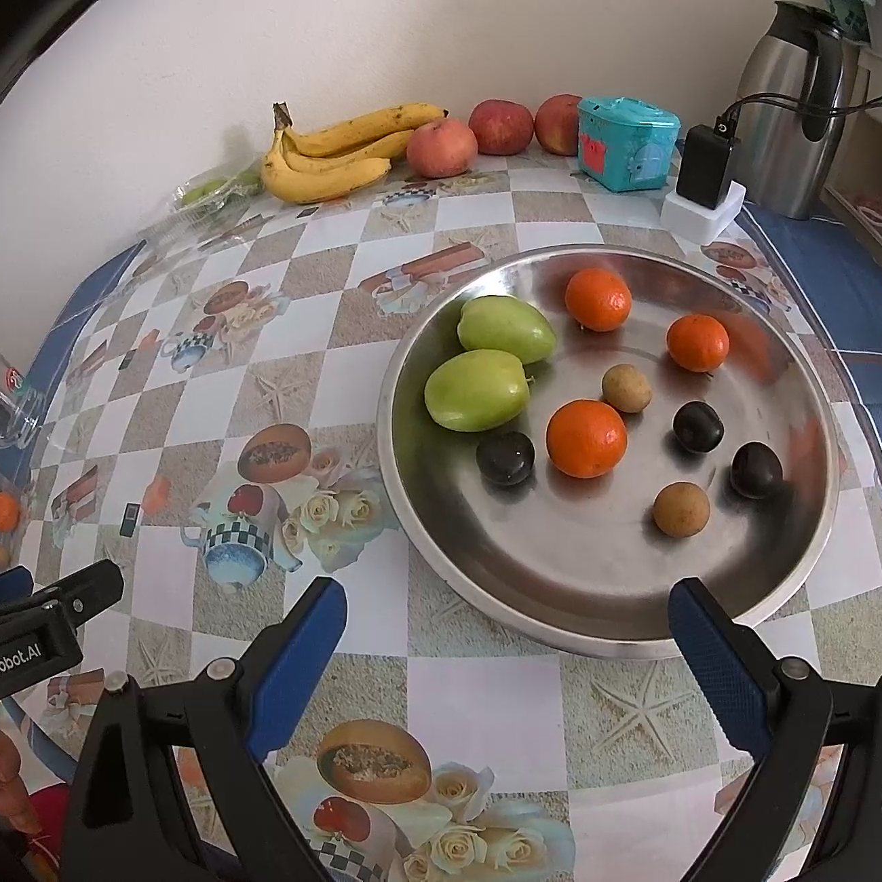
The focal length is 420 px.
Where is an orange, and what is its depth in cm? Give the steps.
Pixel: (587, 433)
Edges: (545, 438), (626, 438)
Apparent span = 626 - 545 = 81 px
Physical span ≈ 3.6 cm
Depth = focal length · physical span / apparent span = 420 · 3.6 / 81 = 18.7 cm
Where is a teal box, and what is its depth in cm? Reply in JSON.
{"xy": [625, 136], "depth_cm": 26.4}
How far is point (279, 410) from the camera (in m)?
0.231
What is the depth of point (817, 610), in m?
0.160
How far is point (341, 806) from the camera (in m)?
0.128
